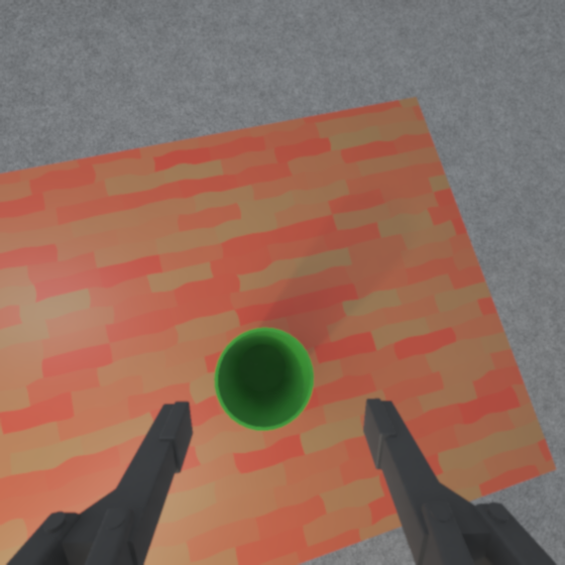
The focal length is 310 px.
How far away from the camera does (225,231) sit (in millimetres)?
399

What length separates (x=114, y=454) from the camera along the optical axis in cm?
34.3

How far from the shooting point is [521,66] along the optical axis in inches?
55.58

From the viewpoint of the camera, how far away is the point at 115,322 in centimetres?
36.8

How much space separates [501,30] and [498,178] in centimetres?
74.7

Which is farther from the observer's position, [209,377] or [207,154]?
[207,154]

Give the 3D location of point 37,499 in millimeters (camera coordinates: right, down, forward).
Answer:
(-257, 229, 330)

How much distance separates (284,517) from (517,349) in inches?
47.28

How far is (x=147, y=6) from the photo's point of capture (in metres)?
1.311

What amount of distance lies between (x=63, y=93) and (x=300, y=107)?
92.2 cm

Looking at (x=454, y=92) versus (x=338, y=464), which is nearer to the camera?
(x=338, y=464)

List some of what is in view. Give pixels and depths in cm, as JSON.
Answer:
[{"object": "cup", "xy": [263, 378], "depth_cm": 36.6}]

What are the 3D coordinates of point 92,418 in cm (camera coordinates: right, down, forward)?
(-21.1, 15.1, 34.8)

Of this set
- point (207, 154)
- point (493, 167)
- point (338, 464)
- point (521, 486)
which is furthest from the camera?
point (493, 167)

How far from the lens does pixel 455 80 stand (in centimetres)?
136.9

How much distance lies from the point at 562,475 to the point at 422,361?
48.12 inches

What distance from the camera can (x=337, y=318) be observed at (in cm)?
39.0

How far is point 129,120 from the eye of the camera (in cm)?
121.2
